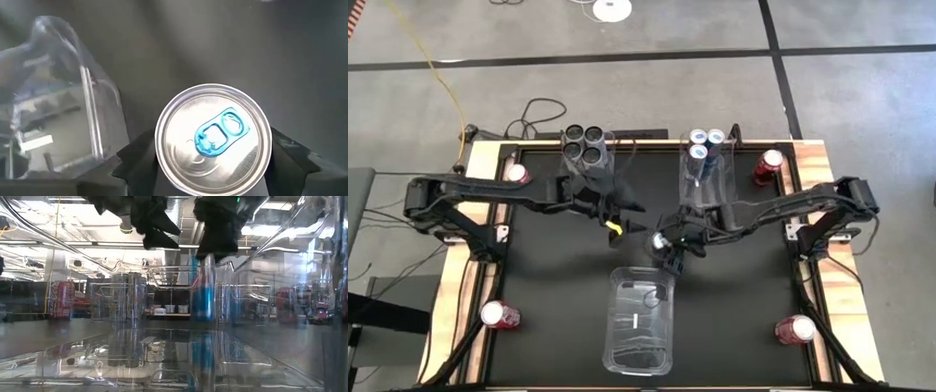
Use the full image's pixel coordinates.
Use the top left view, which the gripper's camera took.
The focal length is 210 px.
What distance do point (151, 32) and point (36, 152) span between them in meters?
0.216

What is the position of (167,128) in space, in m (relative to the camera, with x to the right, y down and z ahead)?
(-0.003, 0.014, 0.094)

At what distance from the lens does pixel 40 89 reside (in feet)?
0.958

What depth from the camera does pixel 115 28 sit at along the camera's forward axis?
0.306 meters

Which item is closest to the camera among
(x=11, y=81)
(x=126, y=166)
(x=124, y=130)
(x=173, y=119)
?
(x=126, y=166)

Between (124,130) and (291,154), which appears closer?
(291,154)

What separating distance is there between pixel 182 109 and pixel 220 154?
0.085 feet

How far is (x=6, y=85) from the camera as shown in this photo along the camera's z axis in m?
0.301

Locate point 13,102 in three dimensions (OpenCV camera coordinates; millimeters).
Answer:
(-220, 7, 291)

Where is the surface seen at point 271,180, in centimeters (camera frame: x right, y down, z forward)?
(3.7, 3.1, 7.7)

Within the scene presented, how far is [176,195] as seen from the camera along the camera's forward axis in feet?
0.748

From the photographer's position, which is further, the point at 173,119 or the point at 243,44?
the point at 243,44

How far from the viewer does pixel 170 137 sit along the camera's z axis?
3.68 inches

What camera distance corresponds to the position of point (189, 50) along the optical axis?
0.278m

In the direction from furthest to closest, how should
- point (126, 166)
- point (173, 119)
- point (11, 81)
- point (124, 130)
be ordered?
point (11, 81) → point (124, 130) → point (173, 119) → point (126, 166)

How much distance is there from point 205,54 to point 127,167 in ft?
0.751

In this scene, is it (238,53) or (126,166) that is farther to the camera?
(238,53)

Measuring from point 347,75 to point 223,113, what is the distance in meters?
0.236

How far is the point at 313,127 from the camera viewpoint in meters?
0.228

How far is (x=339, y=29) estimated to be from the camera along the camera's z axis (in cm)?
25.7

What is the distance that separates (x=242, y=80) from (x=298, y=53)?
0.258 feet

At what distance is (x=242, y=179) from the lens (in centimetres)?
8.4
